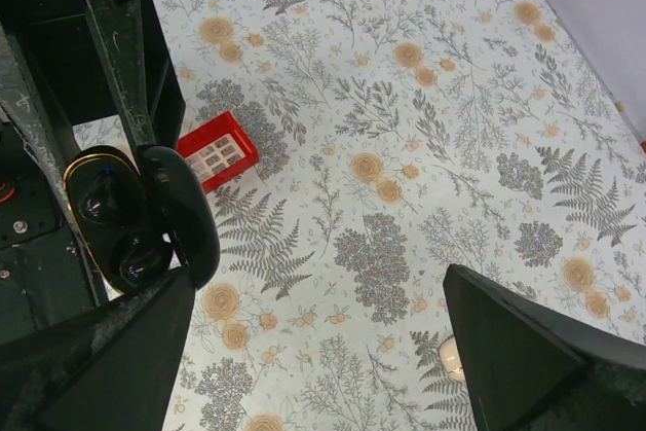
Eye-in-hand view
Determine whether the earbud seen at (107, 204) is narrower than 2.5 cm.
Yes
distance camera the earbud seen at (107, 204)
0.136 m
